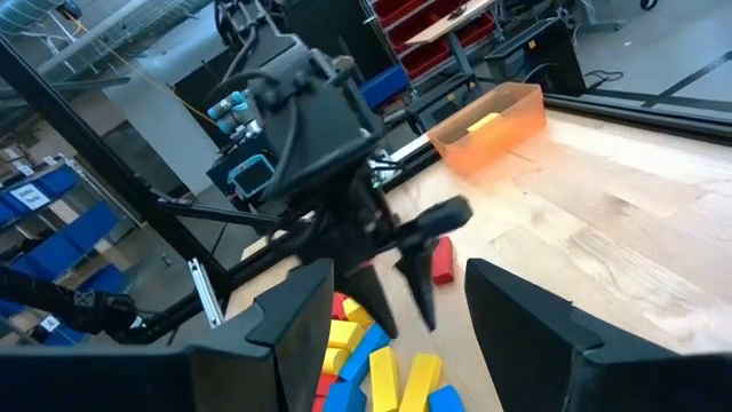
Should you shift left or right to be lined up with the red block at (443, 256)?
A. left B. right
B. right
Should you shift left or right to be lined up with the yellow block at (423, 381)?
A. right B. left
A. right
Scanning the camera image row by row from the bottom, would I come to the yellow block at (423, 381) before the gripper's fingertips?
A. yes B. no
A. yes
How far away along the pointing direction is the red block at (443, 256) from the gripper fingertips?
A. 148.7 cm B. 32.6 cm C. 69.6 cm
B. 32.6 cm
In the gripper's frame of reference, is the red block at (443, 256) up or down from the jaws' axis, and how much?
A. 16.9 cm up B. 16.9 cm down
B. 16.9 cm down
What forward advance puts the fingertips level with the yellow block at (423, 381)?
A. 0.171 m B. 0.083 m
A. 0.171 m
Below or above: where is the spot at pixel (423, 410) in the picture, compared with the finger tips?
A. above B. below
B. below
